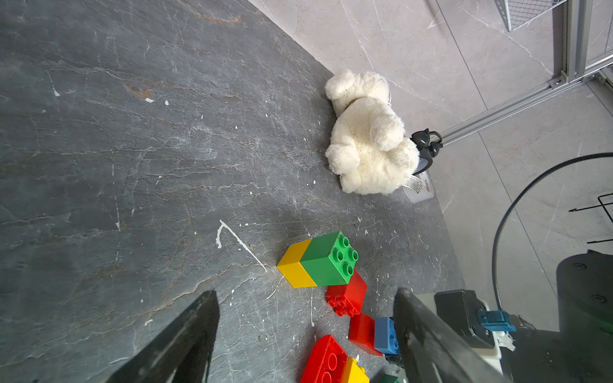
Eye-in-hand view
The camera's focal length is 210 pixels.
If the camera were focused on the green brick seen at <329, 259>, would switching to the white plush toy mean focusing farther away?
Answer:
yes
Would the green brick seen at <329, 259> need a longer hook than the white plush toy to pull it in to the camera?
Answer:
no
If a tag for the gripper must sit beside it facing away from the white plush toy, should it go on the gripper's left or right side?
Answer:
left
